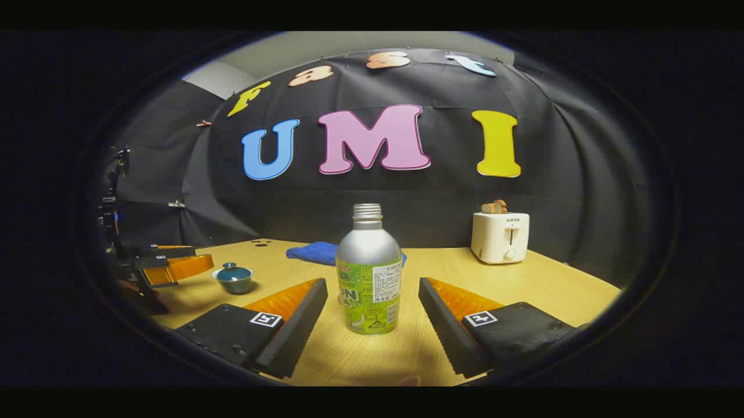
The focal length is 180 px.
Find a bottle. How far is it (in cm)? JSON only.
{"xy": [368, 253], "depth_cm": 15.1}
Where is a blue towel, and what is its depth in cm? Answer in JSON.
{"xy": [318, 251], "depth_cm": 48.3}
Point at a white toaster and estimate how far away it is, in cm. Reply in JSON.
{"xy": [500, 228], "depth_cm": 33.7}
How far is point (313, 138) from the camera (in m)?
0.482
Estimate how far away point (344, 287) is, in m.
0.160
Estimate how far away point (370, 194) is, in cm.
52.3
